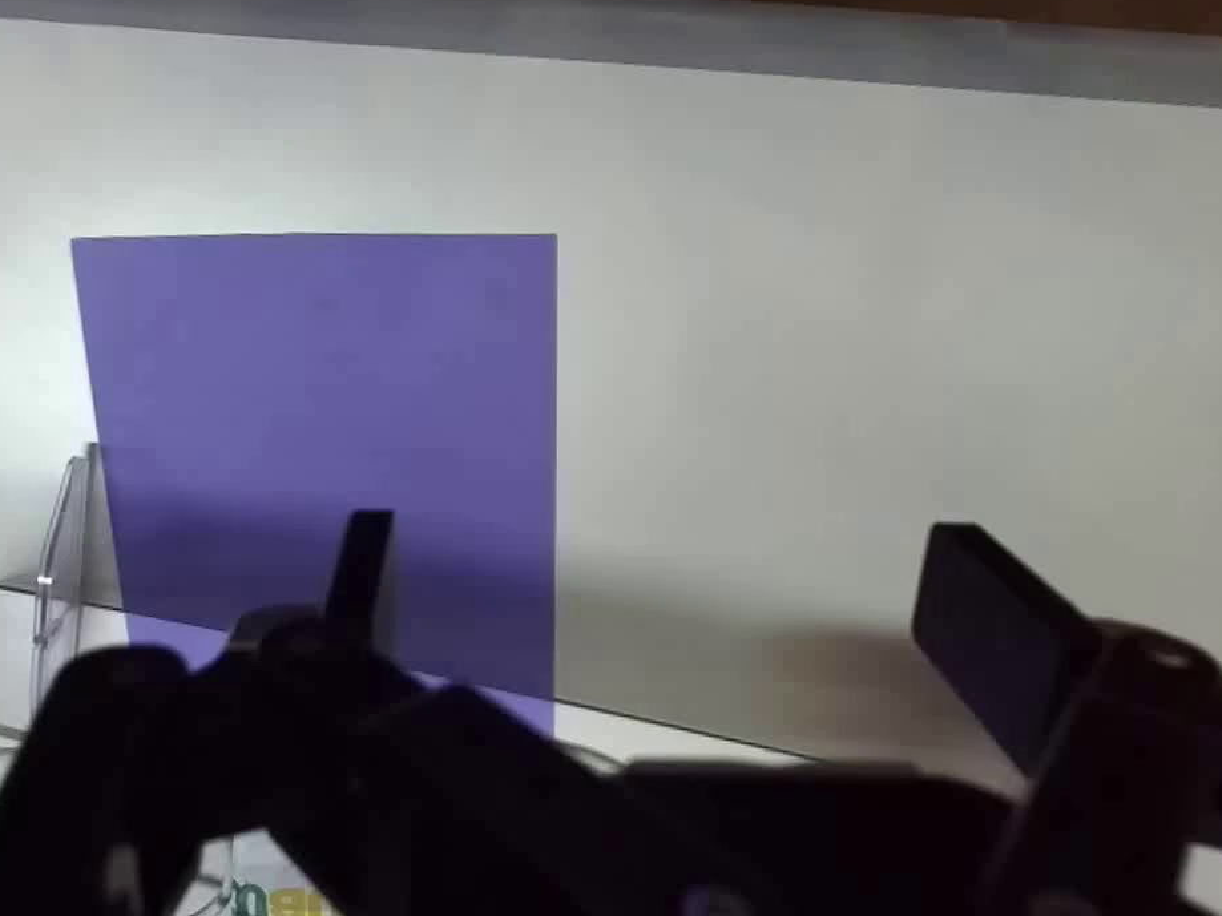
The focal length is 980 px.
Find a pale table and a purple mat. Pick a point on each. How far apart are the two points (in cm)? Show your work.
Pale table: at (955, 290), depth ≈ 52.8 cm
Purple mat: at (327, 358), depth ≈ 53.7 cm
Difference in the image plane ≈ 34.3 cm
Depth difference = 53.7 − 52.8 = 0.9 cm
Distance = √(difference in the image plane² + depth difference²) = √(34.3² + 0.9²) = 34.3 cm
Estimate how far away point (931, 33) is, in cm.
48.5
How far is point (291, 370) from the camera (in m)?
0.54
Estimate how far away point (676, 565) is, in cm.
58.1
